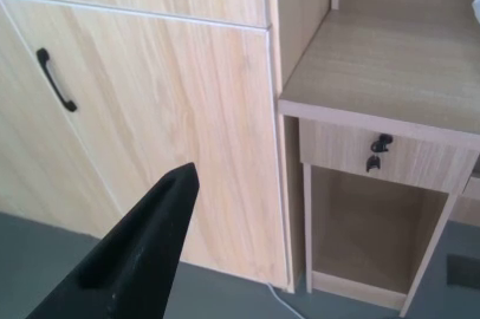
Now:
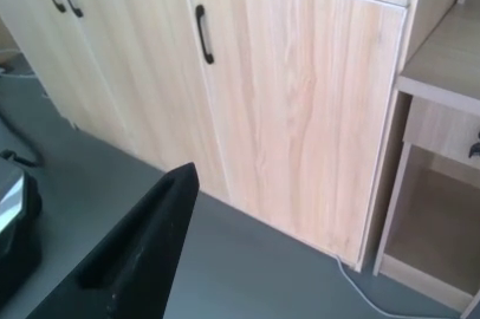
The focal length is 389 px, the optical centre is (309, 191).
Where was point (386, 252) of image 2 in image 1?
[314, 269]
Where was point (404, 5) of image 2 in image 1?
[265, 26]
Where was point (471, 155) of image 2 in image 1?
[369, 168]
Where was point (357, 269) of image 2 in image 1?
[290, 291]
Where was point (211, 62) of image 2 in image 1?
[73, 109]
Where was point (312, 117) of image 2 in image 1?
[201, 152]
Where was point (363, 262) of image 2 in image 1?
[294, 283]
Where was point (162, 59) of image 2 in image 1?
[17, 112]
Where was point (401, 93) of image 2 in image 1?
[286, 117]
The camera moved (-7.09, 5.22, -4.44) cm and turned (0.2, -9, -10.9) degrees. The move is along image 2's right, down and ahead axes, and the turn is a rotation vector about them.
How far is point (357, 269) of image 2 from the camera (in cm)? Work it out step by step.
In image 1: (290, 291)
Lens distortion: small
With the camera's turn undone = (290, 291) rotated by (-0.2, 9, 10.9) degrees = (332, 293)
Disparity in x = 332 - 357 = -25 px
Pixels from centre = 332 - 309 = 23 px
Depth = (focal length · move right - pixels from centre · move ahead) / disparity = (389 · (-7.09) - 23 · (-4.44)) / (-25) = (-2758.01 - (-102.12)) / (-25) = -2655.89 / (-25) = 106.2 cm
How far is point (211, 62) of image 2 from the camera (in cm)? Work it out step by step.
In image 1: (73, 109)
Lens distortion: small
With the camera's turn undone = (73, 109) rotated by (-0.2, 9, 10.9) degrees = (167, 82)
Disparity in x = 167 - 211 = -44 px
Pixels from centre = 167 - 309 = -142 px
Depth = (focal length · move right - pixels from centre · move ahead) / disparity = (389 · (-7.09) - (-142) · (-4.44)) / (-44) = (-2758.01 - 630.48) / (-44) = -3388.49 / (-44) = 77.0 cm
